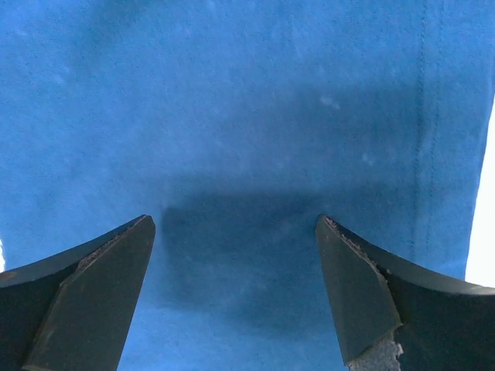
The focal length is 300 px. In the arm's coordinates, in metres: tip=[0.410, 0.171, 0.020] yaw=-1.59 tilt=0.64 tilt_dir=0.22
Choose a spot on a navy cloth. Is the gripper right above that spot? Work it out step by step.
Navy cloth: pixel (234, 120)
Going straight down, the gripper lands at: (235, 222)
Error right in the image ≈ -0.001 m
Error up in the image ≈ 0.049 m
Image right, in the arm's axes = (cos(yaw), sin(yaw)) = (cos(-1.59), sin(-1.59)) = (-0.019, -1.000)
Image up, in the arm's axes = (-sin(yaw), cos(yaw)) = (1.000, -0.019)
Move = error right × image right + error up × image up = -0.001 × (-0.019, -1.000) + 0.049 × (1.000, -0.019) = (0.049, 0.000) m
Goal = tip + move = (0.410, 0.171) + (0.049, 0.000) = (0.459, 0.171) m
Length of the move = √(0.049² + 0.000²) = 0.049 m
Lined up (within 0.02 m)? 0.049 ≥ 0.02, so no
